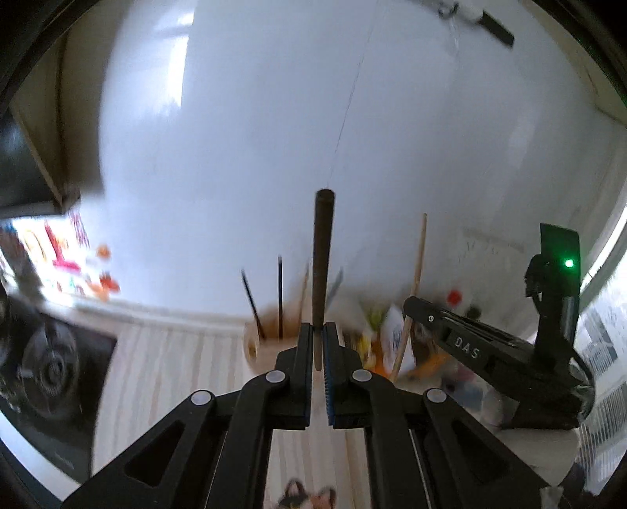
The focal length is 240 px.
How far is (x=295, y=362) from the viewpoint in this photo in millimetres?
91

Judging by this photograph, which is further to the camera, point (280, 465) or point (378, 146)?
point (280, 465)

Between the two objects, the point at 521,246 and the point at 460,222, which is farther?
the point at 521,246

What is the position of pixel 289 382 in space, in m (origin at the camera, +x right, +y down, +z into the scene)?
(-0.010, 0.041, 0.078)

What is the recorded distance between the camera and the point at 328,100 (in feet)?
0.760

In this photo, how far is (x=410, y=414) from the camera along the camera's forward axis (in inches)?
2.50

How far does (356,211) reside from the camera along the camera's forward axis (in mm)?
344

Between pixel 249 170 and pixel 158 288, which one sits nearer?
pixel 249 170

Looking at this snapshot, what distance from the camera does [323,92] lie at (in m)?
0.224

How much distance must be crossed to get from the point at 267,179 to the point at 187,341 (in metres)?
0.394

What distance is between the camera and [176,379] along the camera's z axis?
0.391 m

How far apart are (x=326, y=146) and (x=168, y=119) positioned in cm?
20.8

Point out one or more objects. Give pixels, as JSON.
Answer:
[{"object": "dark chopstick", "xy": [322, 259]}]

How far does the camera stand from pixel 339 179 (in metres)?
0.307

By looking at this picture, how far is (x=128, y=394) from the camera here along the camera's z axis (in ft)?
1.073

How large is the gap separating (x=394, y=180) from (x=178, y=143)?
29.9cm

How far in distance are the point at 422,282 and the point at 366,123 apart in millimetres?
334

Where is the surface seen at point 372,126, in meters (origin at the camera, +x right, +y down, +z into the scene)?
(0.067, -0.175, 0.257)
